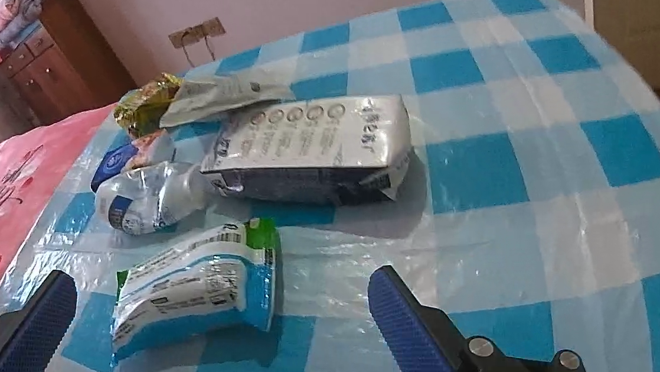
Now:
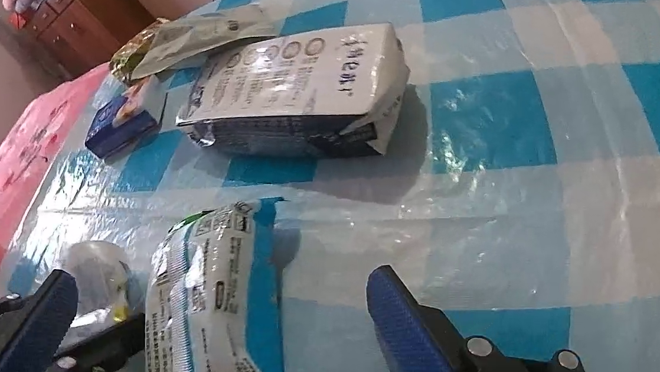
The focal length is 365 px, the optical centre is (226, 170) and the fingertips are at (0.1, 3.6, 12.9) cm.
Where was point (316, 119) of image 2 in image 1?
[343, 170]
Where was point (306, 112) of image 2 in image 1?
[335, 165]
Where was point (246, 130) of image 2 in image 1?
[276, 179]
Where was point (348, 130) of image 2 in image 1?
[367, 180]
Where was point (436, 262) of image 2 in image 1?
[441, 280]
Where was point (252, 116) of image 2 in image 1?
[283, 167]
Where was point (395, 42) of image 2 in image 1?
[404, 110]
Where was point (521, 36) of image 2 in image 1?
[498, 105]
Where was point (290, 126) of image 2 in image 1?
[320, 176]
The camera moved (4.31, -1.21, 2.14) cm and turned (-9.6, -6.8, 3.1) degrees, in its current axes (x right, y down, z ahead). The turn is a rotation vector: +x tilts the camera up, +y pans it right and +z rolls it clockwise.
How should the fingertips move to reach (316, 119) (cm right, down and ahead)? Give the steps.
In image 1: (343, 170)
Lens distortion: small
With the camera's turn undone = (343, 170) rotated by (9.6, 6.8, -3.1) degrees = (393, 99)
Disparity in x = 393 - 316 = 77 px
Pixels from centre = 393 - 226 = 167 px
Depth = (focal length * move right - pixels from centre * move ahead) / disparity = (365 * 4.31 - 167 * 2.14) / 77 = (1573.15 - 357.38) / 77 = 1215.77 / 77 = 15.8 cm
Right of the camera ≈ 4.0 cm
Down from the camera ≈ -2.3 cm
Offset = (right, down, depth) - fingertips = (4.0, -2.3, 15.8) - (0.1, 3.6, 12.9) = (3.9, -5.9, 2.9) cm
Between the fingers? no
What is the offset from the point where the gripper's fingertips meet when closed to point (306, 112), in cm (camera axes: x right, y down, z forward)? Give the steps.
In image 1: (335, 165)
Lens distortion: small
With the camera's turn undone = (335, 165) rotated by (9.6, 6.8, -3.1) degrees = (385, 94)
Disparity in x = 385 - 306 = 79 px
Pixels from centre = 385 - 226 = 159 px
Depth = (focal length * move right - pixels from centre * move ahead) / disparity = (365 * 4.31 - 159 * 2.14) / 79 = (1573.15 - 340.26) / 79 = 1232.89 / 79 = 15.6 cm
Right of the camera = (x - centre x) * depth / focal length = (306 - 226) * 15.6 / 365 = 3.4 cm
Down from the camera = (y - centre y) * depth / focal length = (112 - 170) * 15.6 / 365 = -2.5 cm
Offset = (right, down, depth) - fingertips = (3.4, -2.5, 15.6) - (0.1, 3.6, 12.9) = (3.3, -6.1, 2.7) cm
Between the fingers? no
